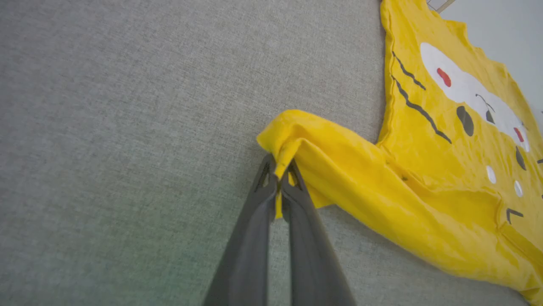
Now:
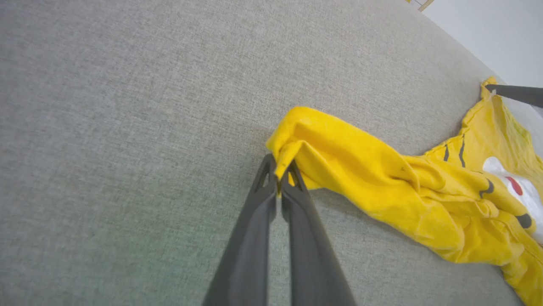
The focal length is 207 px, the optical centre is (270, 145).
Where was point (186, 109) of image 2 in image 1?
[192, 131]
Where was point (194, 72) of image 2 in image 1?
[201, 89]
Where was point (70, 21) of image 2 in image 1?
[70, 33]
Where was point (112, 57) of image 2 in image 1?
[114, 73]
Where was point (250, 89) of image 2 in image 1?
[261, 109]
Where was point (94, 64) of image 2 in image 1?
[95, 81]
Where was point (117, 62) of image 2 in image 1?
[119, 79]
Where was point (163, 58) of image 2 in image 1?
[169, 75]
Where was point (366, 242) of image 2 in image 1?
[379, 276]
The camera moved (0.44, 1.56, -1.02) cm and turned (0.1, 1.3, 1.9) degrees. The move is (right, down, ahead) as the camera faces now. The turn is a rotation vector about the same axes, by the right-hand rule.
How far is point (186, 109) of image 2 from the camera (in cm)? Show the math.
In image 1: (192, 131)
Lens distortion: small
With the camera's turn undone = (192, 131) rotated by (-0.1, -1.3, -1.9) degrees = (186, 134)
Shift in y = 134 − 109 = 25 px
Pixels from centre = 134 − 145 = -11 px
Depth = (focal length × move down − pixels from centre × move ahead) ÷ shift = (207 × 1.56 − (-11) × (-1.02)) ÷ 25 = (322.92 − 11.22) ÷ 25 = 311.7 ÷ 25 = 12.5 cm
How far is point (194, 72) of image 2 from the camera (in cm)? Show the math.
In image 1: (201, 89)
Lens distortion: small
With the camera's turn undone = (201, 89) rotated by (-0.1, -1.3, -1.9) degrees = (194, 91)
Shift in y = 91 − 72 = 19 px
Pixels from centre = 91 − 145 = -54 px
Depth = (focal length × move down − pixels from centre × move ahead) ÷ shift = (207 × 1.56 − (-54) × (-1.02)) ÷ 19 = (322.92 − 55.08) ÷ 19 = 267.84 ÷ 19 = 14.1 cm
